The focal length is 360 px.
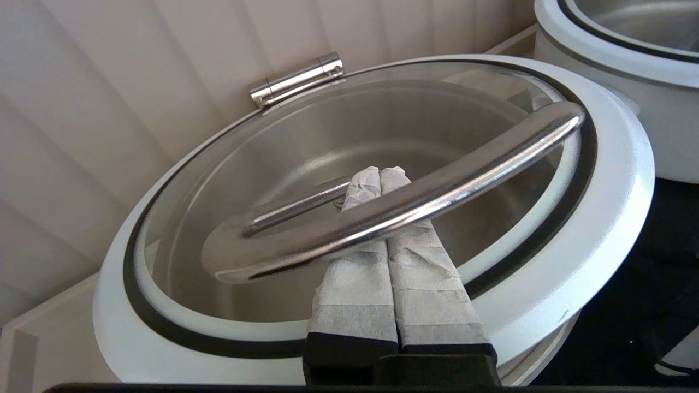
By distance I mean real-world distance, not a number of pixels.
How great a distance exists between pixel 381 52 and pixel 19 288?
21.58 inches

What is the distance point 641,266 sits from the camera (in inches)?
12.49

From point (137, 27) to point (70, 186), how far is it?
195mm

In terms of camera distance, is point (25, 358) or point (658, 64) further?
point (25, 358)

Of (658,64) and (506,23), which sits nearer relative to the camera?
(658,64)

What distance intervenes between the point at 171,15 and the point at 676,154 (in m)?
0.495

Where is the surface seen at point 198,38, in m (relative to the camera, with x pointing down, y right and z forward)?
(-0.172, -0.159, 0.372)

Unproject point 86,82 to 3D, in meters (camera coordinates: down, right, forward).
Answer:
(-0.118, -0.261, 0.350)

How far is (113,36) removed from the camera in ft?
1.112

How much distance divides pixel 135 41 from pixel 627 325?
0.515 metres

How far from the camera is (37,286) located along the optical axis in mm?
445

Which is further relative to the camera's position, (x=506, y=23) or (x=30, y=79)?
(x=506, y=23)

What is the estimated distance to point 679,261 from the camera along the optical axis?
1.029 ft

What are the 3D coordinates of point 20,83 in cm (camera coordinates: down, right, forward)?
(-11.0, -30.6, 32.8)

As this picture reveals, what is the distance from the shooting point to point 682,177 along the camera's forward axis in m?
0.332

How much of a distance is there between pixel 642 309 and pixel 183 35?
49.7cm

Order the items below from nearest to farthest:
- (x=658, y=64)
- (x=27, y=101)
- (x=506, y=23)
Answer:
(x=658, y=64), (x=27, y=101), (x=506, y=23)

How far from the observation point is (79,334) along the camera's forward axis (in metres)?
0.403

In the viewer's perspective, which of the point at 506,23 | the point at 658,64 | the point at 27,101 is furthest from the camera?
the point at 506,23

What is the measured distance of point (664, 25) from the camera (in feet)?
1.464

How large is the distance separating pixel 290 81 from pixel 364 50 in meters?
0.116

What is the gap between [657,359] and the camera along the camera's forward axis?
271 millimetres

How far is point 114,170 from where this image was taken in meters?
0.409
